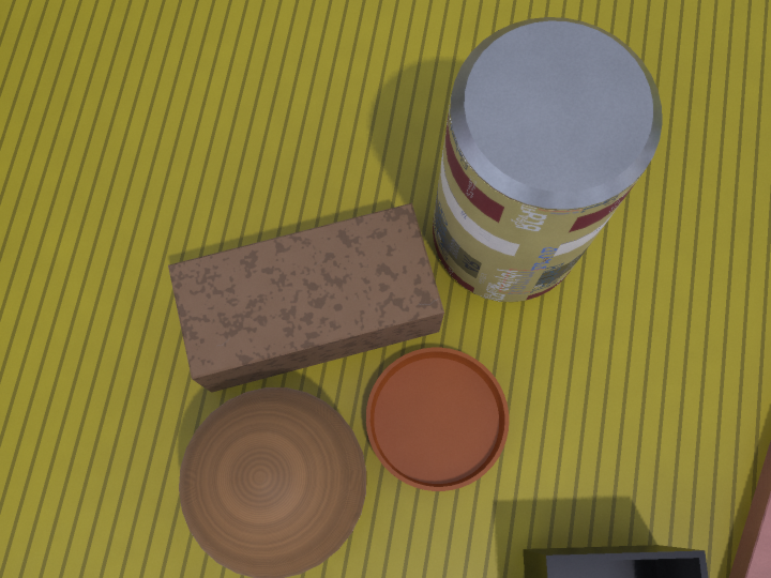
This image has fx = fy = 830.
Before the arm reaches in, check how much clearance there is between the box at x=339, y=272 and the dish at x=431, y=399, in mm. 7 millimetres
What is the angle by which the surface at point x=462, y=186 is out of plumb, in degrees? 0°
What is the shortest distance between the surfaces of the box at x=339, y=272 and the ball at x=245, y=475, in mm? 11 millimetres
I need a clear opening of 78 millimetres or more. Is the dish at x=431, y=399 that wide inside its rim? no
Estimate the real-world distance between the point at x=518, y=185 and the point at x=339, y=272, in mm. 102 millimetres
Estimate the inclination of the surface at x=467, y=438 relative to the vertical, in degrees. 90°
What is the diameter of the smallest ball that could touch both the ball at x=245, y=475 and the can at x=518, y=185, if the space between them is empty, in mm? 78 millimetres
